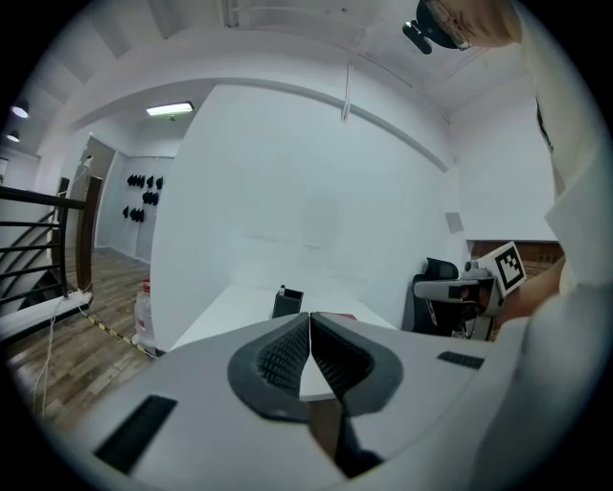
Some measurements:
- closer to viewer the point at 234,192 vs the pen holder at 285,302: pen holder at 285,302
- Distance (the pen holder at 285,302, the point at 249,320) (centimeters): 15
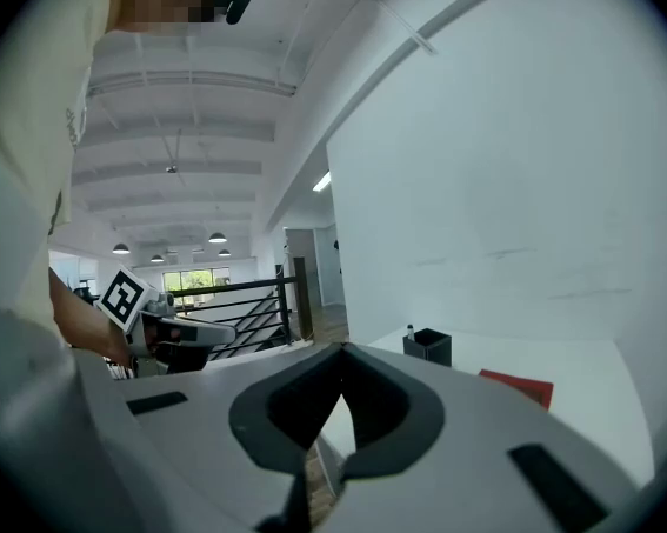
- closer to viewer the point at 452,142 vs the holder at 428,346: holder at 428,346
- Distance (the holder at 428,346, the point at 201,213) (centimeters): 591
